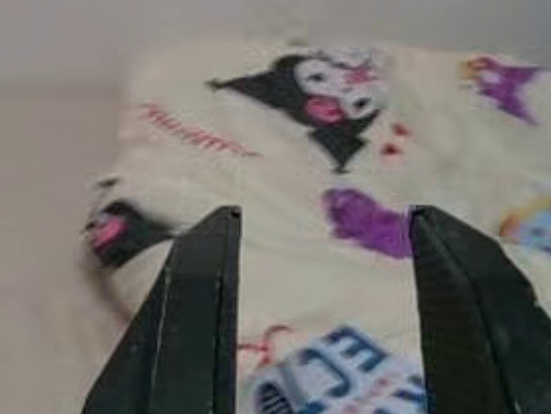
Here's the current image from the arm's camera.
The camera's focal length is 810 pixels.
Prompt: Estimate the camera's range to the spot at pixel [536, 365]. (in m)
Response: Approximately 0.080 m.

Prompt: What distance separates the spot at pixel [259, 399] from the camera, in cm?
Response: Depth: 51.9 cm.

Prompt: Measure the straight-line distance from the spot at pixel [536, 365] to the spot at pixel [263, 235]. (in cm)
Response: Around 67.3 cm.

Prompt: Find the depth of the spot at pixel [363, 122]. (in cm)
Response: That's 97.5 cm.

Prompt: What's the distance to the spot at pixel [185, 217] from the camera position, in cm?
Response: Roughly 75.4 cm.

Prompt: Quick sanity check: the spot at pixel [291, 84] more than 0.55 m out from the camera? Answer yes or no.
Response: yes

